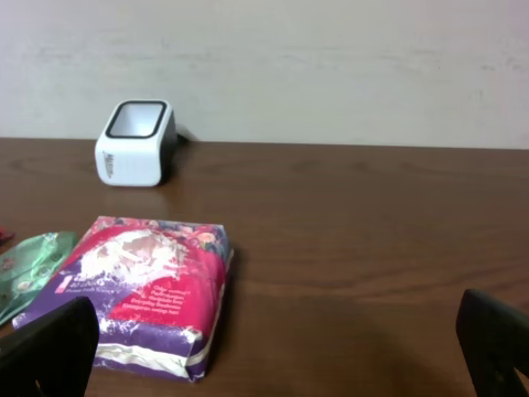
- Can you tell how far the mint-green packet is from the camera (millimetres)?
- 291 mm
- What direction, left or right, puts the gripper in line with the mint-green packet?
- left
